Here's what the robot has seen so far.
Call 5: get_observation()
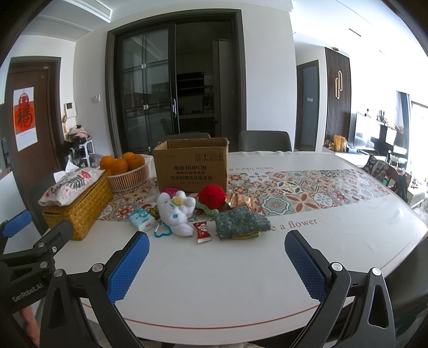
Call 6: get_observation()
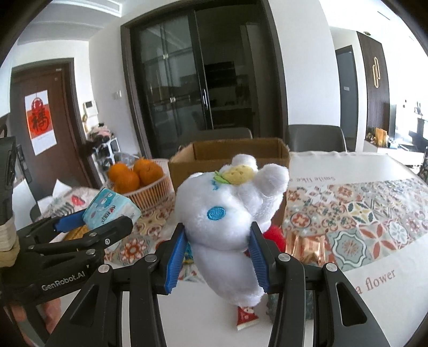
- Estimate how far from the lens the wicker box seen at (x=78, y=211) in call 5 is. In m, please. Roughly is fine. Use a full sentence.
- The wicker box seen at (x=78, y=211) in call 5 sits 0.32 m from the camera.
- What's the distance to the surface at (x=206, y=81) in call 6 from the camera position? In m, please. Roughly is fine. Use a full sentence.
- The surface at (x=206, y=81) in call 6 lies at roughly 1.38 m from the camera.
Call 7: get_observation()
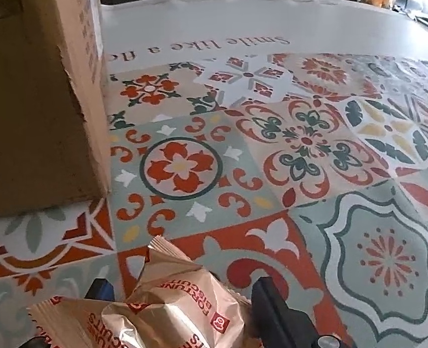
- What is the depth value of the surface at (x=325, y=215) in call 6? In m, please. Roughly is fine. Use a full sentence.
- The depth of the surface at (x=325, y=215) in call 6 is 0.32 m.
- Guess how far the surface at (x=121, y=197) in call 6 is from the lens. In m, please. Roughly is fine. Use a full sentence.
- The estimated depth of the surface at (x=121, y=197) in call 6 from the camera is 0.14 m.
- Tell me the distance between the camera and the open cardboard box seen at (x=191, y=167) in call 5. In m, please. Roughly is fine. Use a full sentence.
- In camera coordinates, the open cardboard box seen at (x=191, y=167) in call 5 has a depth of 0.50 m.
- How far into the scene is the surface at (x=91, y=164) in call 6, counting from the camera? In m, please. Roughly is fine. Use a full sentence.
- From where the picture was taken, the surface at (x=91, y=164) in call 6 is about 1.55 m away.
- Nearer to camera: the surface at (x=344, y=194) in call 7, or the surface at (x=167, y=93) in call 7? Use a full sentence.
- Measured from the camera, the closer of the surface at (x=344, y=194) in call 7 and the surface at (x=167, y=93) in call 7 is the surface at (x=344, y=194) in call 7.
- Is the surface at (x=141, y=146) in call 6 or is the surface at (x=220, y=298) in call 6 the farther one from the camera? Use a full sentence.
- Looking at the surface at (x=141, y=146) in call 6 and the surface at (x=220, y=298) in call 6, the one further back is the surface at (x=141, y=146) in call 6.
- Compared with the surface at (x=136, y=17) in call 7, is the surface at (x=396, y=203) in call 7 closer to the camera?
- yes
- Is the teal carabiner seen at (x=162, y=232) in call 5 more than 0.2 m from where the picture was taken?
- yes
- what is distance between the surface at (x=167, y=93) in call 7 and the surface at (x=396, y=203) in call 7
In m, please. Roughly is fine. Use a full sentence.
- The vector from the surface at (x=167, y=93) in call 7 to the surface at (x=396, y=203) in call 7 has a length of 0.19 m.
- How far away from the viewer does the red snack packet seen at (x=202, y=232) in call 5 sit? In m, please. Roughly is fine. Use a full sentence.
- From where the picture was taken, the red snack packet seen at (x=202, y=232) in call 5 is about 0.36 m away.
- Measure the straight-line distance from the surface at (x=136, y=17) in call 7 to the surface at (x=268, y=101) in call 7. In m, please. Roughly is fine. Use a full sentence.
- A string stretched from the surface at (x=136, y=17) in call 7 to the surface at (x=268, y=101) in call 7 would measure 0.28 m.
